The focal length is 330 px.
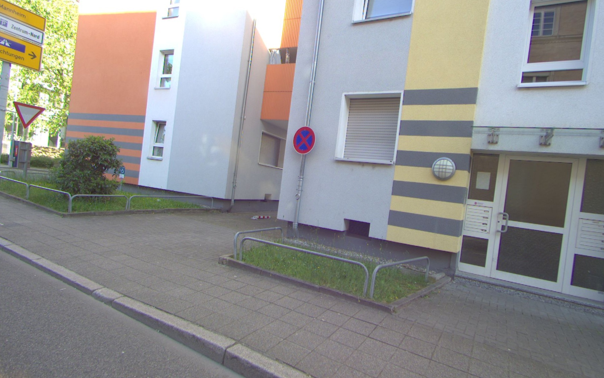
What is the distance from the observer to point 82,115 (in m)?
15.7

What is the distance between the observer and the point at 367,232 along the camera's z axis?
22.5 feet

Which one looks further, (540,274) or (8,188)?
(8,188)

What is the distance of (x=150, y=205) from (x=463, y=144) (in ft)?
28.9

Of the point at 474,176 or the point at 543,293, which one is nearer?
the point at 543,293

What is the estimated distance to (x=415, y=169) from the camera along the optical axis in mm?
6109

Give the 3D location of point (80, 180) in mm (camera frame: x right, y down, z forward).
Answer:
(-6091, -234, 9136)

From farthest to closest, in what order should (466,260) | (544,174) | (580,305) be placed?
(544,174) → (466,260) → (580,305)

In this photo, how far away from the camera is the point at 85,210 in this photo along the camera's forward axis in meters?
8.50

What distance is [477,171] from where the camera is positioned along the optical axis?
5.95 meters

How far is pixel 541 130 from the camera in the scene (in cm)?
517

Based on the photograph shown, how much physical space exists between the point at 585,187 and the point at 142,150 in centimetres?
1419

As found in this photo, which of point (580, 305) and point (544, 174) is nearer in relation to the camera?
point (580, 305)

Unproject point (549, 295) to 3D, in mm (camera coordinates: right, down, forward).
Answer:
(3910, 1615, 5112)

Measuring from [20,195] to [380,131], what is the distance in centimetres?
1031

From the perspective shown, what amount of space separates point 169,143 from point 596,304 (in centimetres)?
1324

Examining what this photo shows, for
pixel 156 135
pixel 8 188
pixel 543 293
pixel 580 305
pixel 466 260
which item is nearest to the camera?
pixel 580 305

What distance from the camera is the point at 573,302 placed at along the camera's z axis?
192 inches

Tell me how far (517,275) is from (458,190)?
1682mm

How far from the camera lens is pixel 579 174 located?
17.1 ft

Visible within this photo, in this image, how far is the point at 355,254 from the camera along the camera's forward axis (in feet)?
21.8

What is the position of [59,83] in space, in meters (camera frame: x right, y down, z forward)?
(-23.48, -9.83, 32.23)

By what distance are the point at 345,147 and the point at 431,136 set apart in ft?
6.04
